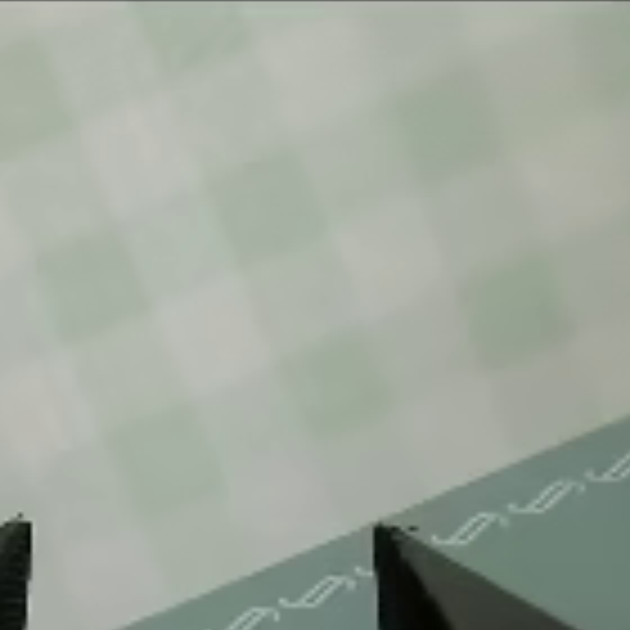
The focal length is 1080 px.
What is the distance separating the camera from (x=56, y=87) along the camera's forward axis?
432 mm

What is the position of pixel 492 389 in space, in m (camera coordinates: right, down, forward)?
(0.074, 0.031, 0.457)

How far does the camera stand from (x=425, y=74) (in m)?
0.44

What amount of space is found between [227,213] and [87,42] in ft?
0.28

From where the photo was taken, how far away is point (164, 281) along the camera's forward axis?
0.44 meters

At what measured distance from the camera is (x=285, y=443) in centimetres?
45.1

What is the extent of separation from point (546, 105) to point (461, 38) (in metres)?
0.04

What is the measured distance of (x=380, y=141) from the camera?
1.460 feet

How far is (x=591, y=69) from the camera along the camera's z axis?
448 millimetres

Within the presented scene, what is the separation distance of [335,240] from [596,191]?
0.11 meters

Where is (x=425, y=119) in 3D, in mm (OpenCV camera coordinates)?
(44, -78, 445)

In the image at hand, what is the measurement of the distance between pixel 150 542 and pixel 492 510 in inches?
5.71

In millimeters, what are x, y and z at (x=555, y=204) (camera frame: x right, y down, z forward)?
(97, -44, 453)

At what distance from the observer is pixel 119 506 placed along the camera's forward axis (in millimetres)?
447

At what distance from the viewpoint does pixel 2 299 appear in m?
0.44

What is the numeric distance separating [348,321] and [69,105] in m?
0.14

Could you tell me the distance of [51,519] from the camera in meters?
0.45

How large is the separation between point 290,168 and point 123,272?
8.0 cm
